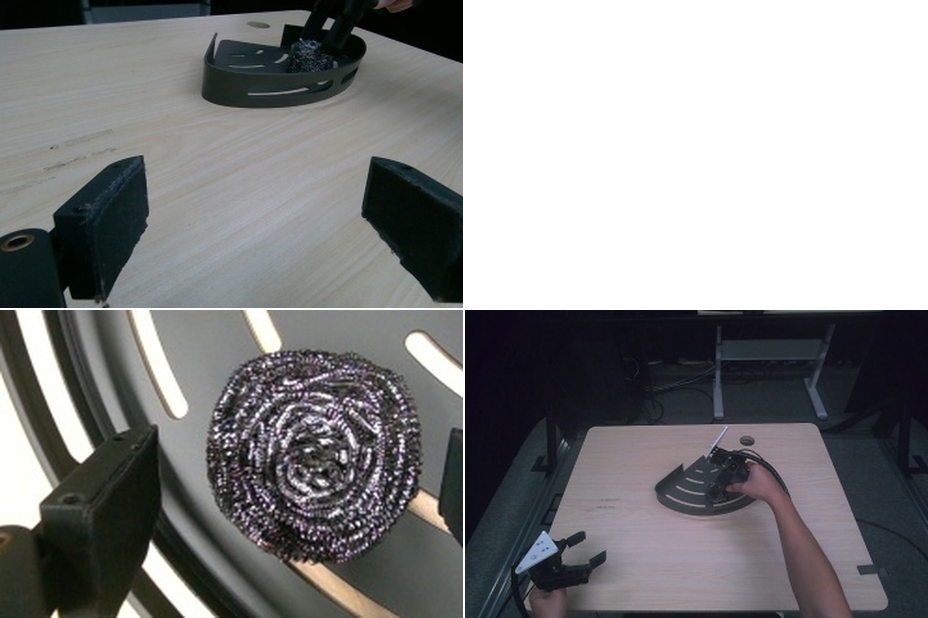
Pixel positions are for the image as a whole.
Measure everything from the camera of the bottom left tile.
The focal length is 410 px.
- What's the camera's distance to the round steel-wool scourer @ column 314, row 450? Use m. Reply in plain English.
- In camera coordinates, the round steel-wool scourer @ column 314, row 450 has a depth of 0.104 m.
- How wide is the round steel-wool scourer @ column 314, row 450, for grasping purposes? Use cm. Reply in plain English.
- The physical width of the round steel-wool scourer @ column 314, row 450 comes out to 5.7 cm.
